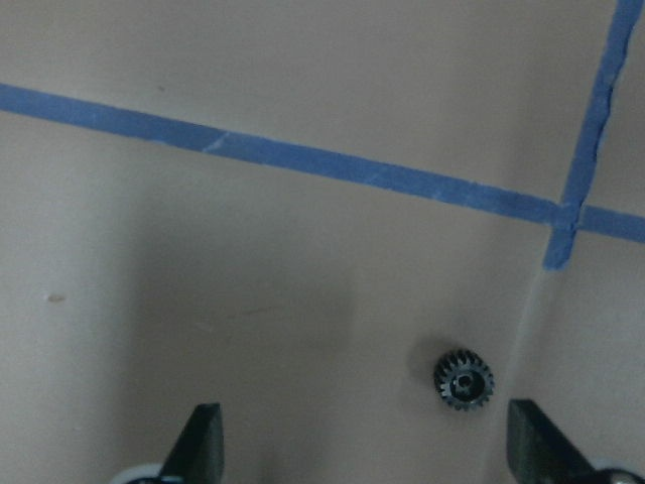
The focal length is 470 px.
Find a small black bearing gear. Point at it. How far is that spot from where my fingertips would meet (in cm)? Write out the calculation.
Where the fingertips would meet: at (361, 411), depth ≈ 16.0 cm
Small black bearing gear: at (465, 382), depth ≈ 18.8 cm
Forward = object depth - fingertip depth = 18.8 - 16.0 = 2.8 cm
Right of the fingertips ≈ 4.4 cm
Down from the fingertips ≈ -0.2 cm
Straight-line distance = √(forward² + right² + down²) = √(2.8² + 4.4² + (-0.2)²) = 5.2 cm
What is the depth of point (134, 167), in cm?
18.1
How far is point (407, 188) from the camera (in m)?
0.181
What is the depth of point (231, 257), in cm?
18.5
